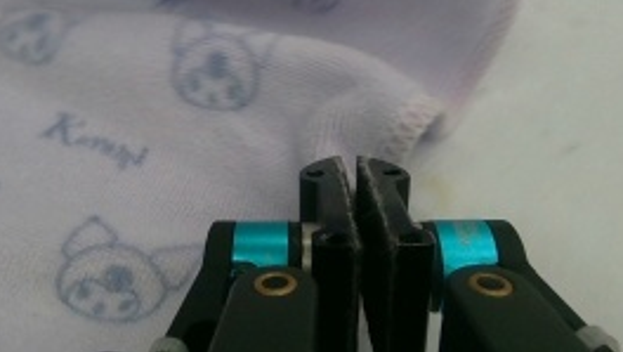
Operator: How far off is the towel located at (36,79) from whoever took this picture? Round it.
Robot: 13 centimetres
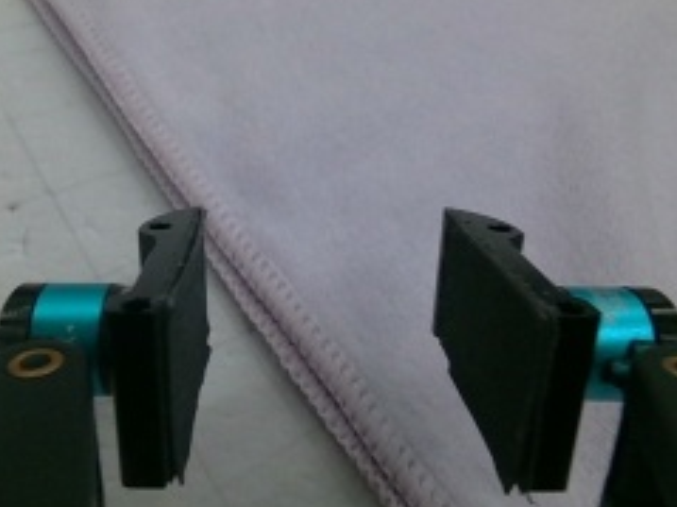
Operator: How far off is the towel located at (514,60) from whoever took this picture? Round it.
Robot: 21 centimetres
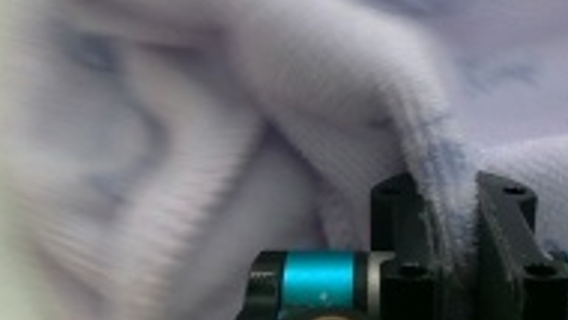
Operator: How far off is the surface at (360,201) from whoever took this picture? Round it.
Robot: 11 centimetres
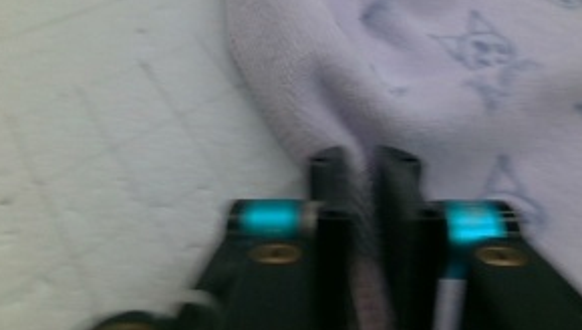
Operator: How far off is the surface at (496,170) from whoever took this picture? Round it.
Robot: 11 centimetres
